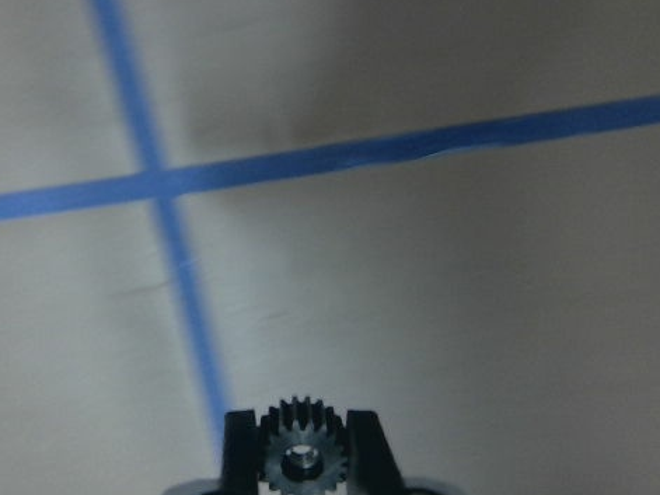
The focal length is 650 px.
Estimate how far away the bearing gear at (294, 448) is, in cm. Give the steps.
Physical size ~ 1.8 cm
Edges: (263, 450), (345, 447)
Apparent size = sqrt((345 - 263)**2 + (450 - 447)**2) = 82 px
Distance from the camera = focal length * physical size / apparent size = 650 * 1.8 / 82 = 14.3 cm
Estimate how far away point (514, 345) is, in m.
0.249
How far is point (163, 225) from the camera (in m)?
0.237
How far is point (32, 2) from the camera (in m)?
0.212
